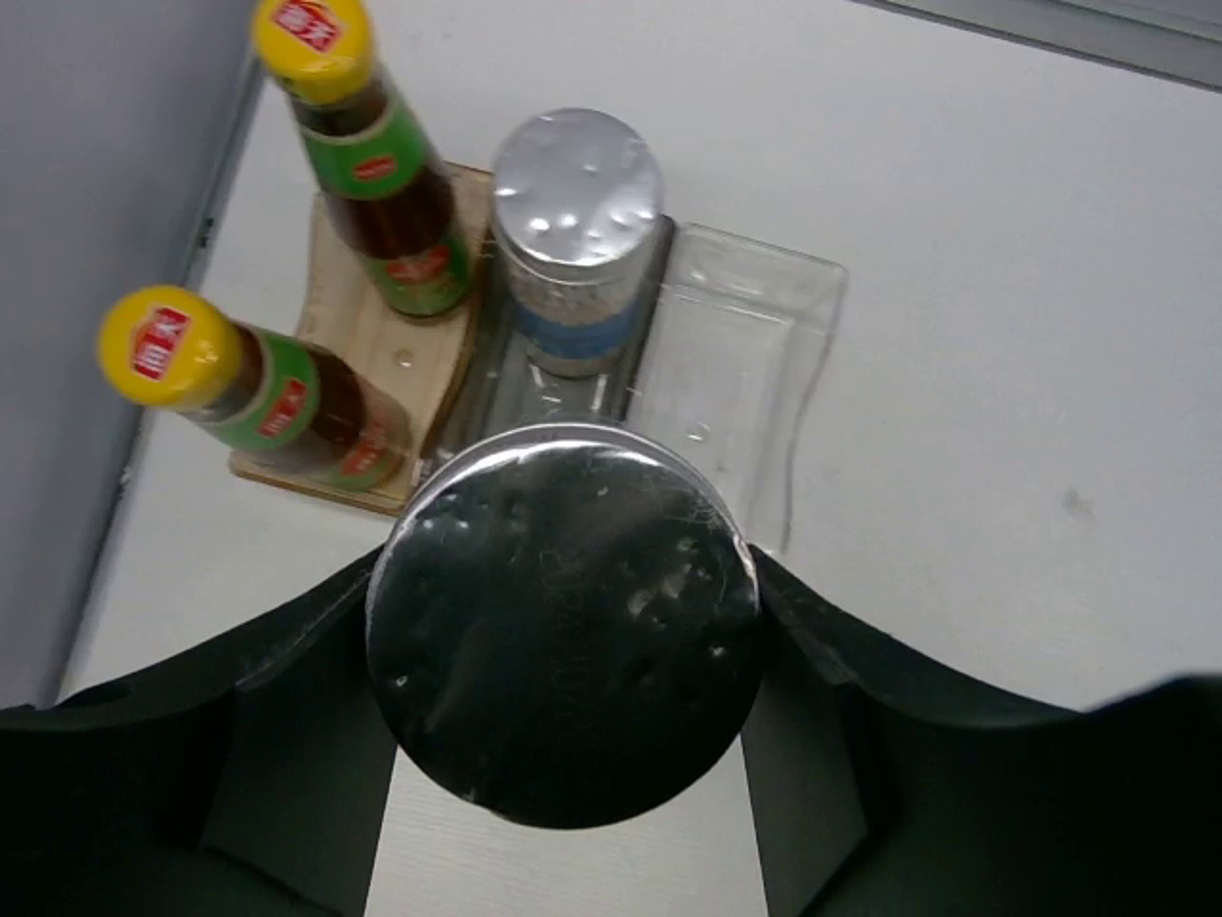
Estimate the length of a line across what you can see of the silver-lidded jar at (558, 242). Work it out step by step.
Real size ≈ 5.3 cm
Opposite edges: (497, 242), (655, 242)
Size in pixels = 655 − 497 = 158 px
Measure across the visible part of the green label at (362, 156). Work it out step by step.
Real size ≈ 3.9 cm
Opposite edges: (316, 172), (422, 136)
Size in pixels = √((422 − 316)² + (172 − 136)²) = 112 px
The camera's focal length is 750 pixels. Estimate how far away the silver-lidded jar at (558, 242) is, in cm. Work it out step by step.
Depth = focal length × real size / size in pixels = 750 × 5.3 / 158 = 25.2 cm
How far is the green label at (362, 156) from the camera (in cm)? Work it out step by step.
Depth = focal length × real size / size in pixels = 750 × 3.9 / 112 = 26.1 cm
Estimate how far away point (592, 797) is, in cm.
10.7
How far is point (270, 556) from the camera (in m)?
0.375
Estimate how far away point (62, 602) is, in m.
0.388
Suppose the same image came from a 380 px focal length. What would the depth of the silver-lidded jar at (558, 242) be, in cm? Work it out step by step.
Depth = focal length × real size / size in pixels = 380 × 5.3 / 158 = 12.7 cm
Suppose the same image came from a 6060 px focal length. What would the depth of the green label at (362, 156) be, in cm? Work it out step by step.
Depth = focal length × real size / size in pixels = 6060 × 3.9 / 112 = 211.0 cm
